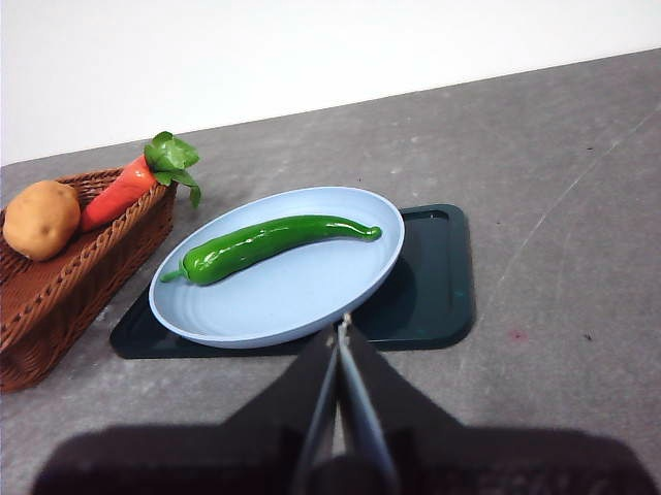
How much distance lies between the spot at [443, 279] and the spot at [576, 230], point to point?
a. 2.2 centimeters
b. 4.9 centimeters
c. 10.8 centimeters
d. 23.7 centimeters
c. 10.8 centimeters
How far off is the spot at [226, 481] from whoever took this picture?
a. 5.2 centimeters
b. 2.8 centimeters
a. 5.2 centimeters
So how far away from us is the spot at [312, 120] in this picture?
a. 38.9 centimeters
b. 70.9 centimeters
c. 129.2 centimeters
b. 70.9 centimeters
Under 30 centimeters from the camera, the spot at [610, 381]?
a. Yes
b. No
a. Yes
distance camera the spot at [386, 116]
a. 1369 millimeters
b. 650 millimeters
b. 650 millimeters
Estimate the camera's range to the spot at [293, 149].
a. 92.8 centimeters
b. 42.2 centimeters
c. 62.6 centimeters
c. 62.6 centimeters
